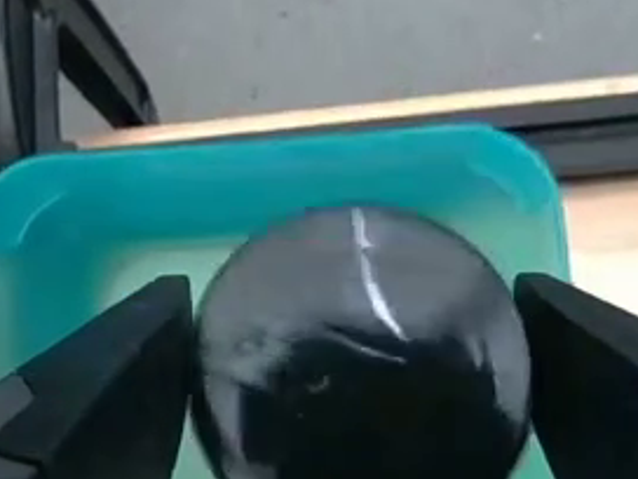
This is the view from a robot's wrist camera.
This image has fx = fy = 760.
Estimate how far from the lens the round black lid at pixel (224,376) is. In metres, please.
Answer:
about 0.091 m
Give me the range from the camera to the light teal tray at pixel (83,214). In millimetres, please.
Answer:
about 187 mm
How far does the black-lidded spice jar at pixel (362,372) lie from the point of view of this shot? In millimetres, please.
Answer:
about 88 mm
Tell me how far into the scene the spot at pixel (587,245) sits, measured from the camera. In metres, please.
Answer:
about 0.213 m
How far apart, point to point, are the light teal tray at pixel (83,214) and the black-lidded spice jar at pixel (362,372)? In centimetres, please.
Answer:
about 12.0 cm
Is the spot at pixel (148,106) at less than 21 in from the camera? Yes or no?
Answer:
yes
